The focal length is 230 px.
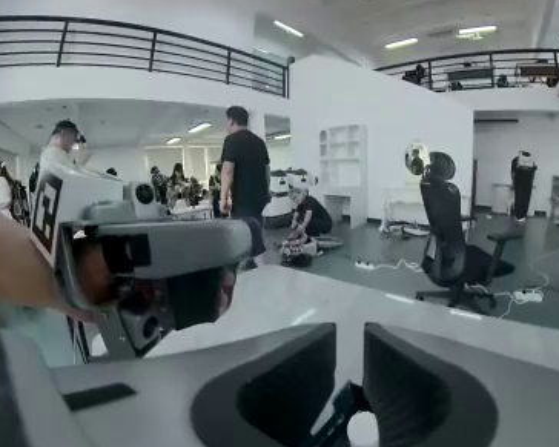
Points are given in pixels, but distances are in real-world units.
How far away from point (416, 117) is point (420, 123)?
127 millimetres

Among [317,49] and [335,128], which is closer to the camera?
[335,128]

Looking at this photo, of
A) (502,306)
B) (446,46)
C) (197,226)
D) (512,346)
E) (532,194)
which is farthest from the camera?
(446,46)

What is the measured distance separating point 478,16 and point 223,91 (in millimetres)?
7241

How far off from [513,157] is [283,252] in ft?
18.560

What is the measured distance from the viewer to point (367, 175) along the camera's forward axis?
4.195m

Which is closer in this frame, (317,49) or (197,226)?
(197,226)

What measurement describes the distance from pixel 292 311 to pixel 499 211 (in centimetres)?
617.7

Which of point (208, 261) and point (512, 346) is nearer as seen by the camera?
point (208, 261)

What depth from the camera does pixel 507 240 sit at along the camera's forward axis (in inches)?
36.45

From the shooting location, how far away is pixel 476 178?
4233mm

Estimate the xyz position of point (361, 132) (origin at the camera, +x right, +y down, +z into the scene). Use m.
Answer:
(1.503, -1.761, 4.028)

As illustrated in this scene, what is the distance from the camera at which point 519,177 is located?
300.1 cm

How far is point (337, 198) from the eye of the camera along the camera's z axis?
15.282 feet

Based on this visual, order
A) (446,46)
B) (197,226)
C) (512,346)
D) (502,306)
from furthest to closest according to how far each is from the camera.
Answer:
1. (446,46)
2. (502,306)
3. (512,346)
4. (197,226)

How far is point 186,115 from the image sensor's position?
515.7cm

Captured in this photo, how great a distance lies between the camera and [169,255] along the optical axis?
135 millimetres

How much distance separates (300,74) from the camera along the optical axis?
4.947 metres

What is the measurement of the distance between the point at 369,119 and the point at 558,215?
5.212 meters

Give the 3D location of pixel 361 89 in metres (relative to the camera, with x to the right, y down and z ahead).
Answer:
(1.467, -2.640, 3.892)

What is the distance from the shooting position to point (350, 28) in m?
5.850

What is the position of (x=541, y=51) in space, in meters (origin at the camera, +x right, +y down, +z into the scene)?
(4.766, -3.496, 1.859)

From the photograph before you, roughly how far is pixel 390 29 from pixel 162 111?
700.8 centimetres
